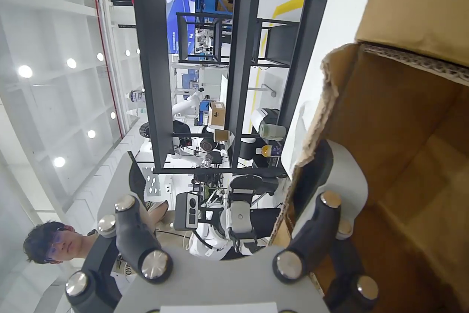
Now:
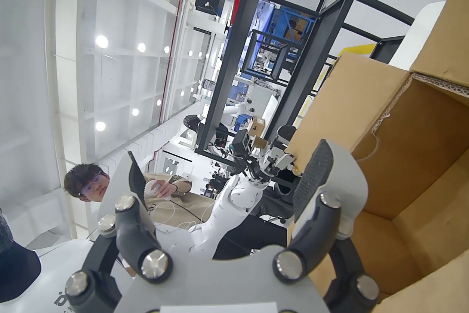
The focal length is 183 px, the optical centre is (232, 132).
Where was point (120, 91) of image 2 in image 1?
[66, 118]
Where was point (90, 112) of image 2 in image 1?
[42, 151]
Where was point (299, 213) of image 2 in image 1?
on the gripper
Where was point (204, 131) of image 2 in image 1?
[153, 147]
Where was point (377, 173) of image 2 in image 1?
hidden
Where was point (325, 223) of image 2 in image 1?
on the gripper
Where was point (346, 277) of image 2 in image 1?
on the gripper
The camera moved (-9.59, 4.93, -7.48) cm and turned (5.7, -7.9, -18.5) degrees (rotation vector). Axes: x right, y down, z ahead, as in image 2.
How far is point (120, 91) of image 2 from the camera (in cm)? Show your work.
In image 1: (66, 118)
Lens distortion: too large to triangulate
Estimated depth ~ 436.8 cm
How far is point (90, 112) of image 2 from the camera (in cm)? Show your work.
In image 1: (42, 151)
Lens distortion: too large to triangulate
Estimated depth ~ 379.9 cm
